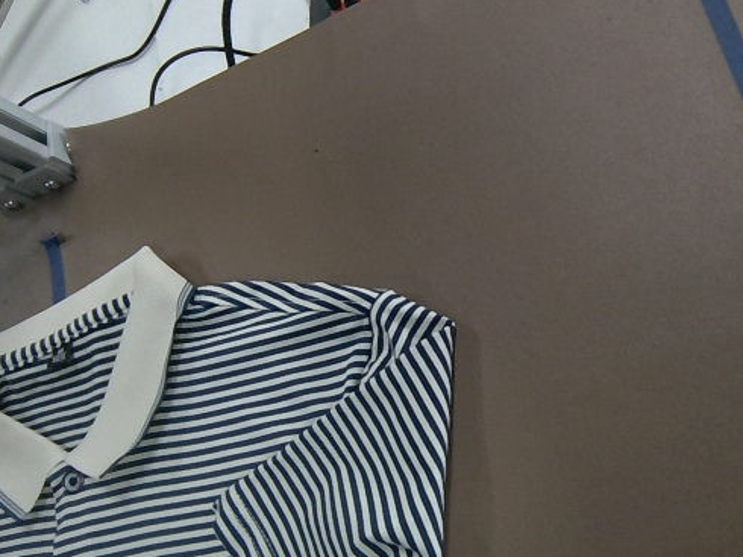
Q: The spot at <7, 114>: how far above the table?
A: 53 millimeters.
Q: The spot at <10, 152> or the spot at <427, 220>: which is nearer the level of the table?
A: The spot at <427, 220>.
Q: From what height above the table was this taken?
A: 309 millimeters.
